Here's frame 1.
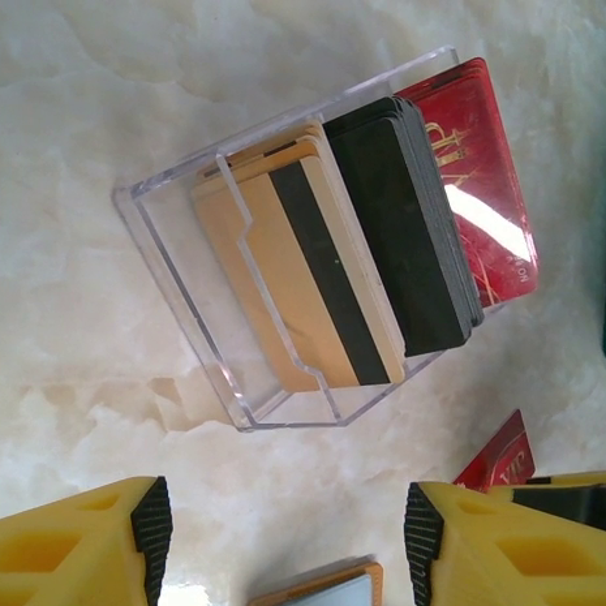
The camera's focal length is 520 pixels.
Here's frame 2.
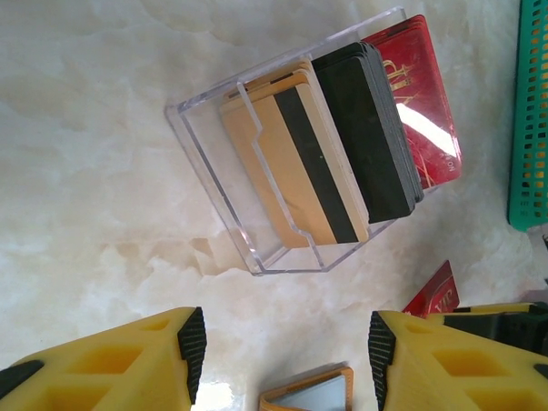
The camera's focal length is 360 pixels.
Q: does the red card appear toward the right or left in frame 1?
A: right
